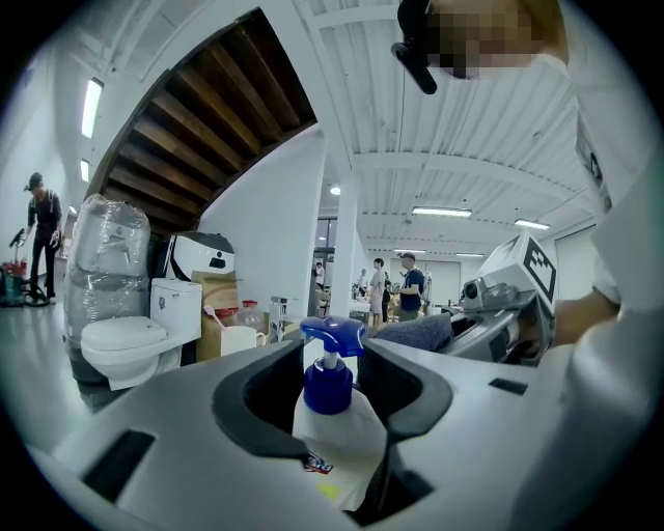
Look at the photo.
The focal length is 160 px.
I want to know how far the spot at x=339, y=222 is from the camera. Round it. -> around 2.2 m
I want to know how far the spot at x=236, y=223 is from the camera. Round it. -> around 1.5 m
I want to know how far the spot at x=260, y=241 is from the camera. Round it. -> around 1.4 m
I want to know how far the spot at x=258, y=281 is from the camera. Round it. -> around 1.3 m
